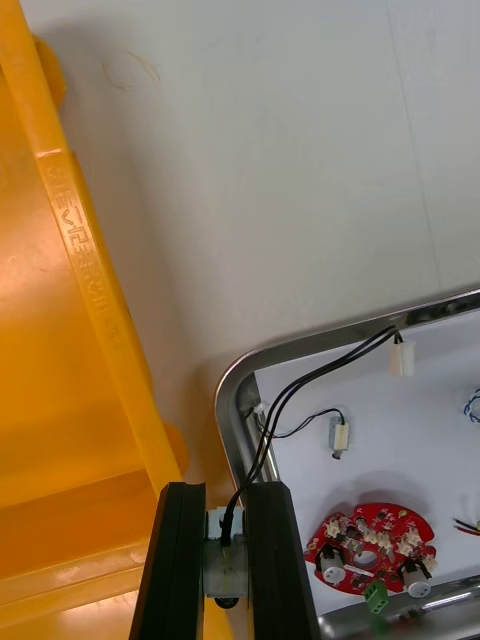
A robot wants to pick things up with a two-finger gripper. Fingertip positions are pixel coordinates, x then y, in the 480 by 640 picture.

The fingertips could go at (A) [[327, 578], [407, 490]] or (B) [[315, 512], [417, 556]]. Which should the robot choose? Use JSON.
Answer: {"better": "A", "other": "finger_hits_object"}

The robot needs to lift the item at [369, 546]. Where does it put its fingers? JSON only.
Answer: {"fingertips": [[312, 570], [401, 489]]}

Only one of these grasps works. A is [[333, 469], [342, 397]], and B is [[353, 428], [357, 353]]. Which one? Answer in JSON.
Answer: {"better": "A", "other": "slips"}

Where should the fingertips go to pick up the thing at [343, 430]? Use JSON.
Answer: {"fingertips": [[313, 435], [358, 433]]}

